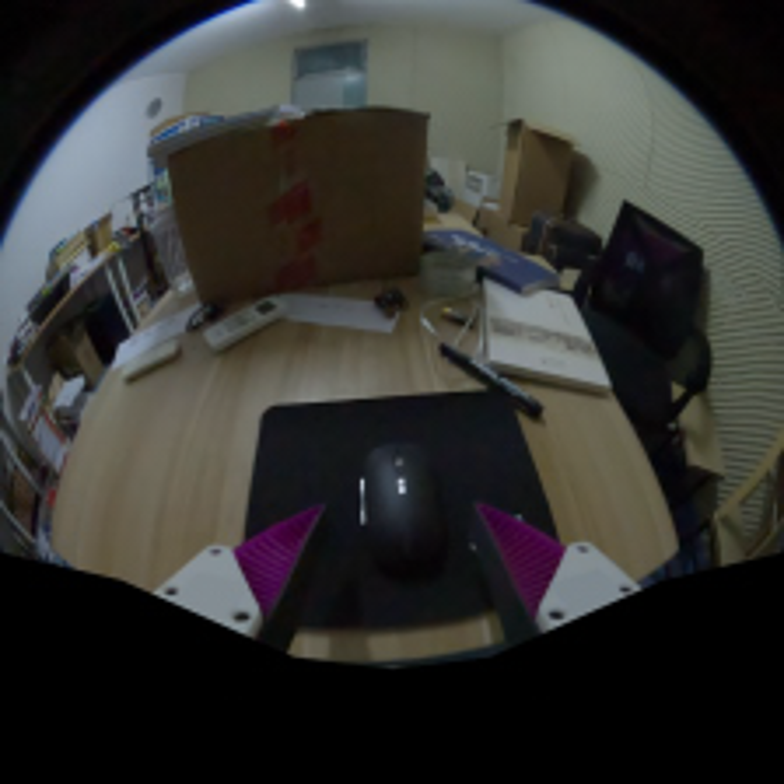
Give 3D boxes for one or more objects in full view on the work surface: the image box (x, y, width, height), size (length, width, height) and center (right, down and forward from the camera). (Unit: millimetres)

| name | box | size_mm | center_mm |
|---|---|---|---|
| black pen | [441, 343, 101, 73] | [137, 16, 18] | [107, -12, 329] |

